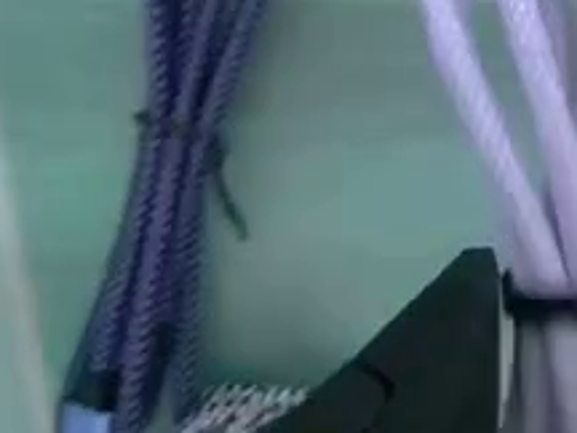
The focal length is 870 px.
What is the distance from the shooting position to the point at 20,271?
6.89 inches

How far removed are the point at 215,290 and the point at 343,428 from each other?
10.8cm

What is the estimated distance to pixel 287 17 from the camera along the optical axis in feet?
0.49

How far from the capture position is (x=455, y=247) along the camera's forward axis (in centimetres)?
16.1

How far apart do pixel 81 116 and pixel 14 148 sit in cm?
1.3

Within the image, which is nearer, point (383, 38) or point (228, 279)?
point (383, 38)

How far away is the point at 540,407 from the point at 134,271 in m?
0.09

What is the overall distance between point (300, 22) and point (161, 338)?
63 mm

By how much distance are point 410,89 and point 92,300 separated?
0.236 feet

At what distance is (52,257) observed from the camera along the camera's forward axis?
0.17 metres

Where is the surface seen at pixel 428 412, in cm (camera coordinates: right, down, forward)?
(1.1, 1.5, 6.7)

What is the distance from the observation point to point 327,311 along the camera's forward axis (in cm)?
16.9

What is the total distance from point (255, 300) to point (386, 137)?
0.04 meters

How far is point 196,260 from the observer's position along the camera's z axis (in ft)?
0.54

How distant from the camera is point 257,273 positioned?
0.553 feet

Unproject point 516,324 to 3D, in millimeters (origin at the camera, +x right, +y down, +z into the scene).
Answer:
(27, 13, 102)

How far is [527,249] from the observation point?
0.10 m

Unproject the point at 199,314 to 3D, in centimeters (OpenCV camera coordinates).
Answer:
(-1.5, 1.8, 17.1)

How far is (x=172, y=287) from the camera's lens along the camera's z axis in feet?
0.55
